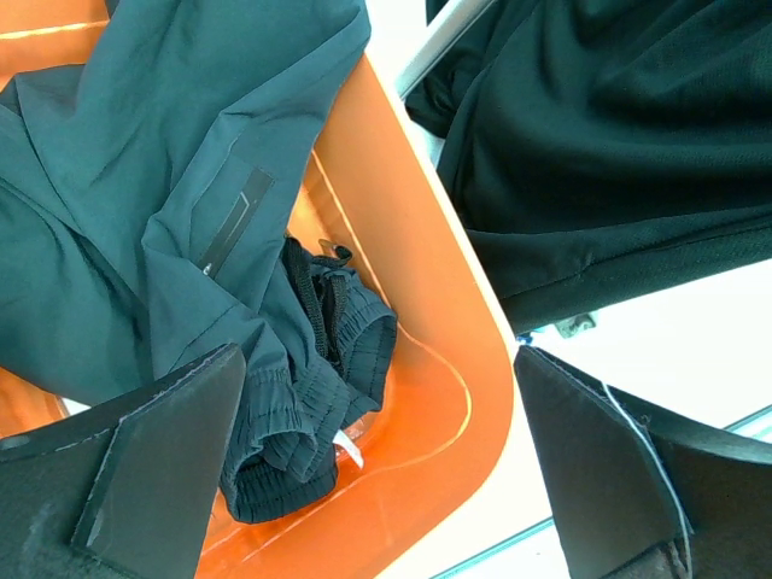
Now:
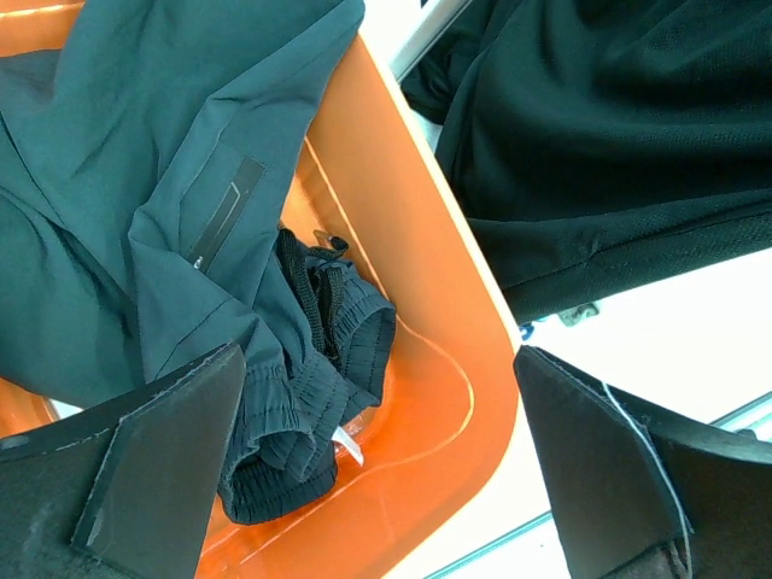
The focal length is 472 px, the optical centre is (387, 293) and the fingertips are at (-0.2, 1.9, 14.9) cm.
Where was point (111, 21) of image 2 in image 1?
[131, 39]
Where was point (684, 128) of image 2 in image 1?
[673, 148]
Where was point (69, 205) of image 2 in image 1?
[87, 213]
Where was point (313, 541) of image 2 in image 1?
[312, 540]
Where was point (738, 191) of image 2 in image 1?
[725, 209]
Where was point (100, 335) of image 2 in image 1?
[112, 337]
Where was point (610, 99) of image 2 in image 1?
[605, 118]
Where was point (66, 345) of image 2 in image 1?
[80, 346]
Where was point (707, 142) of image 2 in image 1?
[694, 162]
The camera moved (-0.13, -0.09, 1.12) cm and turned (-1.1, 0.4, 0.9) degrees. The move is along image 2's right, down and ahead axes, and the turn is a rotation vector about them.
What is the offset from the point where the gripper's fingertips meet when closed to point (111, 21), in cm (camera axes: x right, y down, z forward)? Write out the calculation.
Same point in image 1: (131, 39)
Lens distortion: small
Corrected for the turn = (131, 39) rotated by (1.1, -0.4, -0.9) degrees = (120, 30)
Disparity in x = 120 − 111 = 9 px, too small to triangulate
Depth by eye ≈ 25.5 cm
Right of the camera ≈ -15.2 cm
Down from the camera ≈ -15.0 cm
Offset = (right, down, depth) − fingertips = (-15.2, -15.0, 25.5) − (-0.2, 1.9, 14.9) = (-15.0, -16.9, 10.6) cm
Would the fingertips close on that exact spot? no
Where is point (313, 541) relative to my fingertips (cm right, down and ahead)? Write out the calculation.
Same point in image 1: (312, 540)
Lens distortion: small
Corrected for the turn = (312, 540) rotated by (1.1, -0.4, -0.9) degrees = (313, 530)
Disparity in y = 530 − 541 = -11 px
Pixels from centre = 530 − 293 = 237 px
Depth = (focal length × move down − pixels from centre × move ahead) / disparity = (472 × (-0.09) − 237 × 1.12) / (-11) = (-42.48 − 265.44) / (-11) = -307.92 / (-11) = 28.0 cm
Right of the camera = (x − centre x) × depth / focal length = (313 − 387) × 28.0 / 472 = -4.4 cm
Down from the camera = (y − centre y) × depth / focal length = (541 − 293) × 28.0 / 472 = 14.7 cm
Offset = (right, down, depth) − fingertips = (-4.4, 14.7, 28.0) − (-0.2, 1.9, 14.9) = (-4.2, 12.8, 13.1) cm
Would the fingertips close on that exact spot? no
